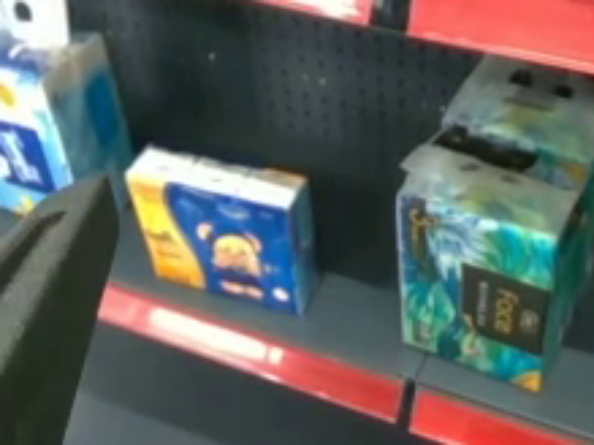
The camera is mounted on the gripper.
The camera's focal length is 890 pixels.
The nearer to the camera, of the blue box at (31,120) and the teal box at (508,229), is the teal box.
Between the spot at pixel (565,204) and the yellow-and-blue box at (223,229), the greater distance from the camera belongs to the yellow-and-blue box at (223,229).
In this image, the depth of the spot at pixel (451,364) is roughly 29.9 inches.
